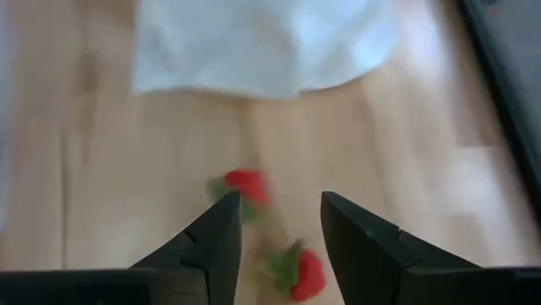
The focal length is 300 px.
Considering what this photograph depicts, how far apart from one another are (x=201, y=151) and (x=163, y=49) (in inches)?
3.14

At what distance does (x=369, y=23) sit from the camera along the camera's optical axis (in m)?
0.226

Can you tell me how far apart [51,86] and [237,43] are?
0.131 m

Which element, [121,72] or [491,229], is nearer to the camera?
[121,72]

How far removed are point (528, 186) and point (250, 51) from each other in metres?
0.267

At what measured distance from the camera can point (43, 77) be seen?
0.663ft

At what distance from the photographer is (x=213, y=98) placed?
226 millimetres

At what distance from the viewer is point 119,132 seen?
0.204 m

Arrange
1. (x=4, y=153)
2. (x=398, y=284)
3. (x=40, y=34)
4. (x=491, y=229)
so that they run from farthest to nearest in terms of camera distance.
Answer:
(x=491, y=229), (x=40, y=34), (x=4, y=153), (x=398, y=284)

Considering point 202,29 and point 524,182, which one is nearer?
point 202,29

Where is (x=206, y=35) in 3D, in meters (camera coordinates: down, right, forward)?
(-0.084, -0.046, 0.217)

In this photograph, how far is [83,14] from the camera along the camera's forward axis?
22.3cm

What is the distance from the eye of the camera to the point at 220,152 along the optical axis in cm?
21.7

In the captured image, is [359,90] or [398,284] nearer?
[398,284]

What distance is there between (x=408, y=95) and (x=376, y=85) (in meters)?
0.032

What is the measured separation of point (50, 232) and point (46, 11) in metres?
0.158

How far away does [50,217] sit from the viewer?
0.182 m

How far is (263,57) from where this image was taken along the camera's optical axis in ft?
0.671

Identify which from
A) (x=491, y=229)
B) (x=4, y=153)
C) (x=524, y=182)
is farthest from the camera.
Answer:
(x=524, y=182)

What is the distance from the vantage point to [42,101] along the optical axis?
0.650 ft

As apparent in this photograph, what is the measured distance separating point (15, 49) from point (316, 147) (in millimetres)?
223

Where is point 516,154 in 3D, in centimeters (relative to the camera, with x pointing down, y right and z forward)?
(0.2, 21.9, 27.7)

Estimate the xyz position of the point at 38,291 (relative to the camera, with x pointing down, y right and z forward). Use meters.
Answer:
(0.016, -0.027, 0.034)
